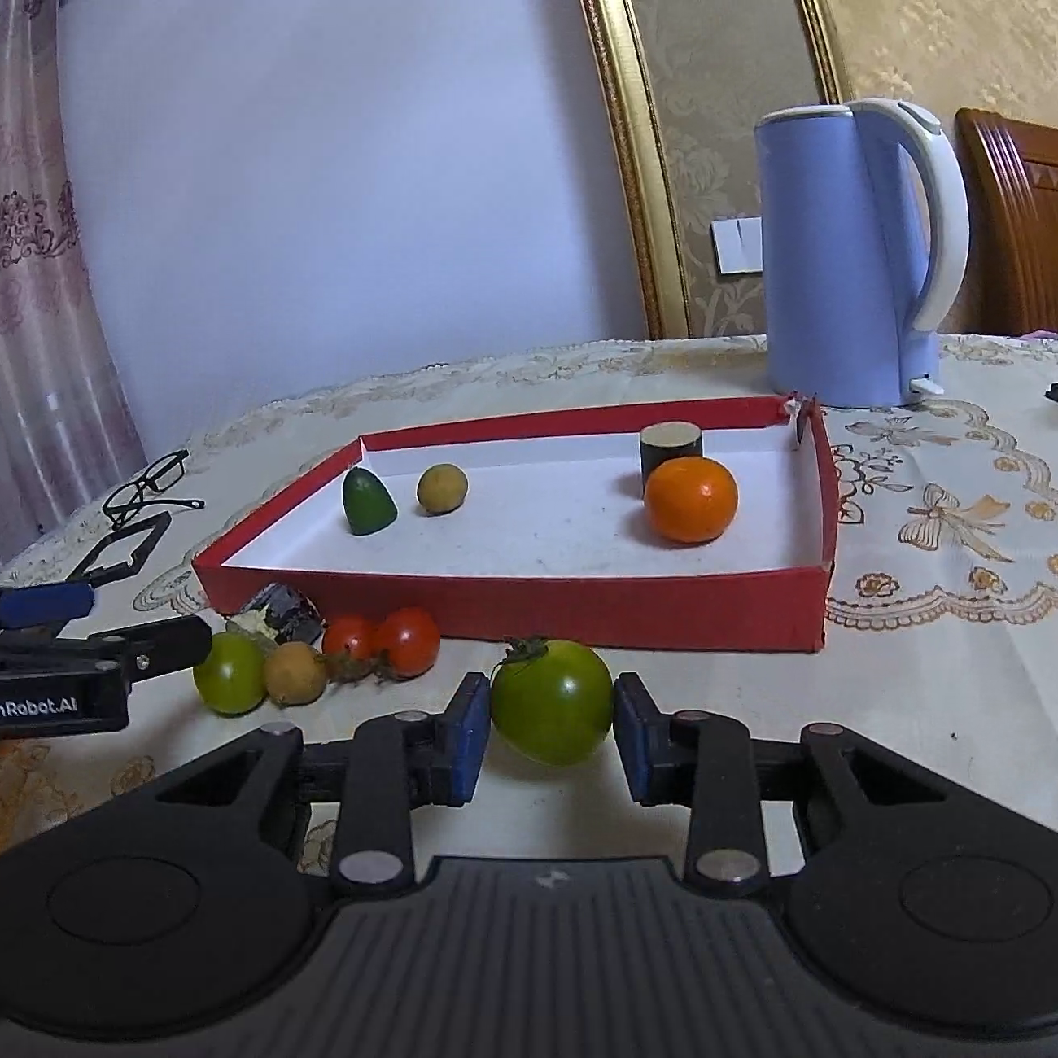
[INFO] width (the tan round fruit located at (442,490)): 30 millimeters.
[INFO] farther item, the red-walled white tray vs the blue kettle: The blue kettle.
[INFO] distance from the blue kettle located at (858,291) to the tan round fruit located at (442,490): 318 millimeters.
